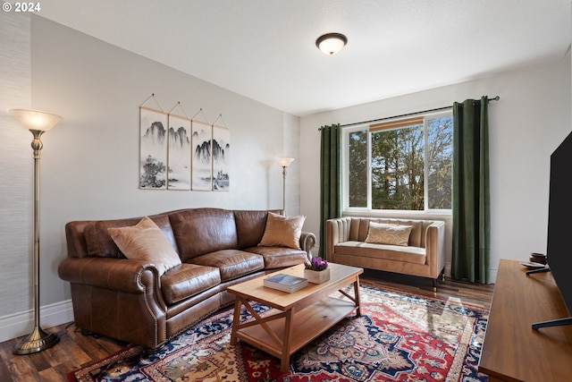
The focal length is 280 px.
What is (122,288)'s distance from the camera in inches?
76.1

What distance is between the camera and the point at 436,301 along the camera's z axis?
2.91 meters

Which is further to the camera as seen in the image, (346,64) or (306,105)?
(306,105)

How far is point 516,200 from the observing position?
3396mm

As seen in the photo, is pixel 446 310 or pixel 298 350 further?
pixel 446 310

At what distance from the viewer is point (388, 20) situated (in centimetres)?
241

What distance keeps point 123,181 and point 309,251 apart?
2.31 m

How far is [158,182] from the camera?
3.18m

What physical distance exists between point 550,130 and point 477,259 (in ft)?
5.63

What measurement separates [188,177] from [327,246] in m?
2.14

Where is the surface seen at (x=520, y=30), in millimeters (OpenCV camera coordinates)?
(2169, -1479, 2576)

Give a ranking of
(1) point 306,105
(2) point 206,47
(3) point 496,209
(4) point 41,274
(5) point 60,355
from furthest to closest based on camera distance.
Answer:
1. (1) point 306,105
2. (3) point 496,209
3. (2) point 206,47
4. (4) point 41,274
5. (5) point 60,355

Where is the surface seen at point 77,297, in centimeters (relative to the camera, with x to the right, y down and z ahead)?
(-167, 85, 223)

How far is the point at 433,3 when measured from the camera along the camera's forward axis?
220 cm

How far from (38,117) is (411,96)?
4359 mm

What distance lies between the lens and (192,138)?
3.54 metres

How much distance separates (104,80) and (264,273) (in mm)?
2575

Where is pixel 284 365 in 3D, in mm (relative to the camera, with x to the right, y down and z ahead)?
(-8, 1083, 1730)

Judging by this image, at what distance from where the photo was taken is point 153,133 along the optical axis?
10.3ft

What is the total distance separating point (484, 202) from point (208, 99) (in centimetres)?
379

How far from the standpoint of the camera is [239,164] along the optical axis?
13.9 ft

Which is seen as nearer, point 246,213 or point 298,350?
point 298,350

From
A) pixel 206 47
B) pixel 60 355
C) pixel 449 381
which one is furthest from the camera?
pixel 206 47
